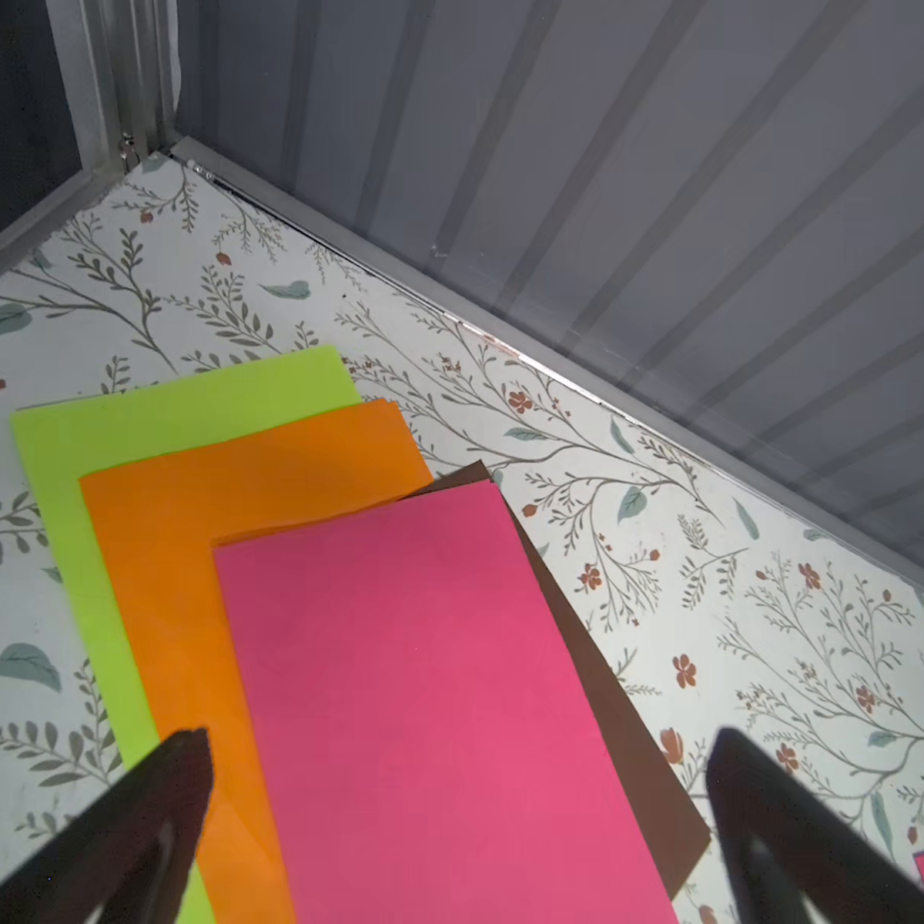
The distance between the camera and the sheet located at (311, 470) comes out to 26.0 cm.
The distance between the camera and the bright pink document located at (450, 803) comes out to 21.6 cm.
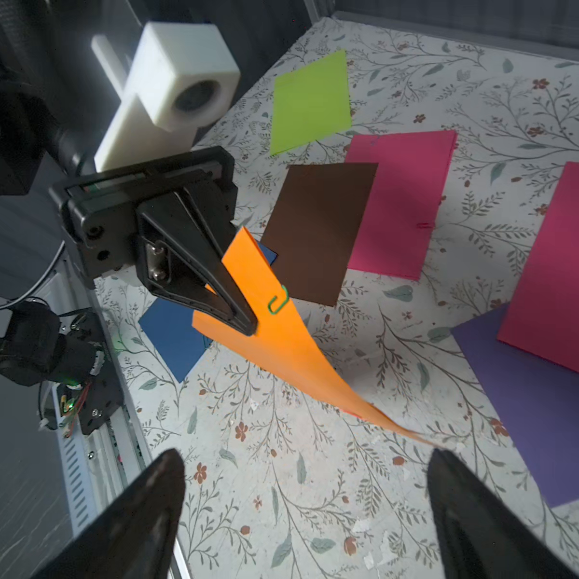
The distance between the camera and the brown sheet located at (315, 220) comes out to 46.3 cm.
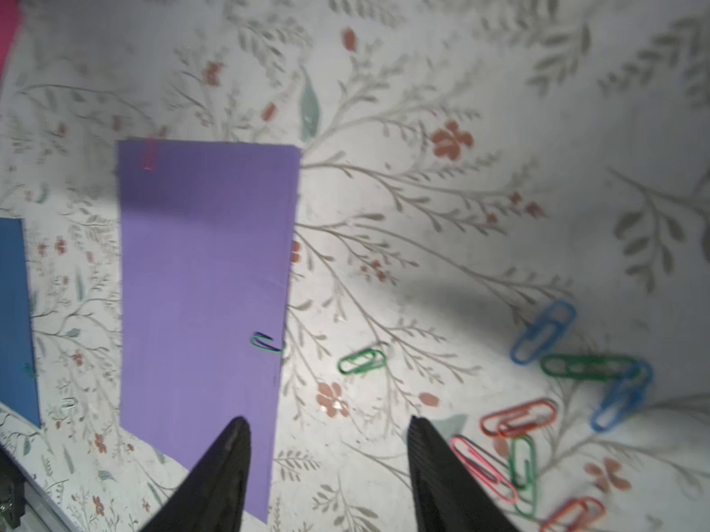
The distance between the camera and the yellow-green paperclip located at (370, 353) comes out to 14.5 cm.
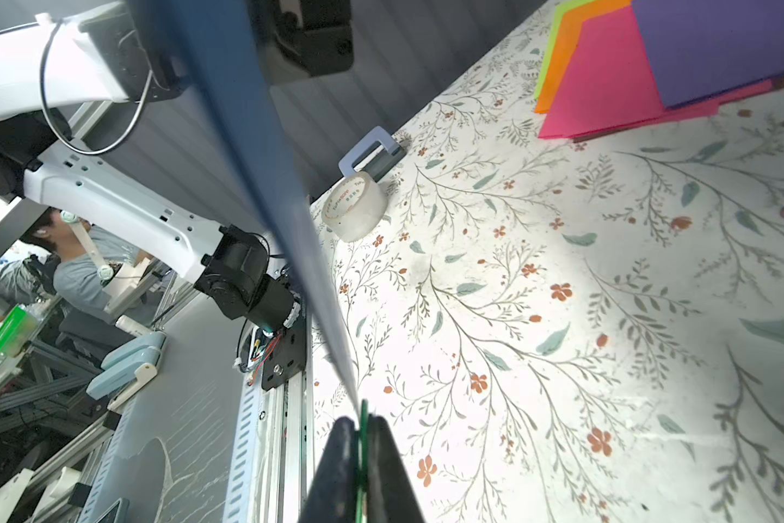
The distance between the camera and the tape roll located at (356, 202) comes out to 52.1 cm.
